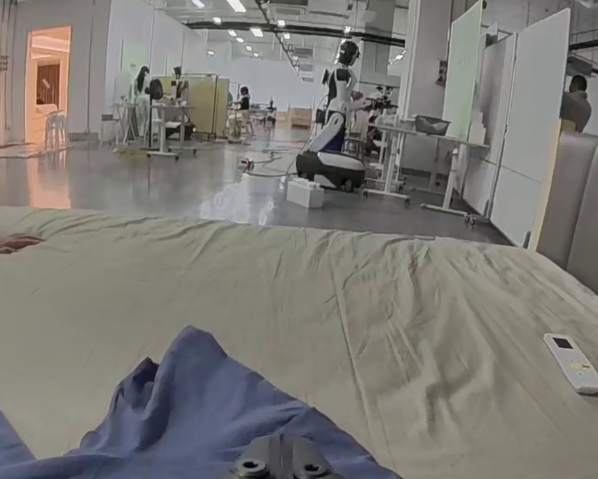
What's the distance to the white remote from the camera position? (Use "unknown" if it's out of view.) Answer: About 1.5 feet
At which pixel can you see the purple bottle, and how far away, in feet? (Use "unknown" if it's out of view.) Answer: unknown
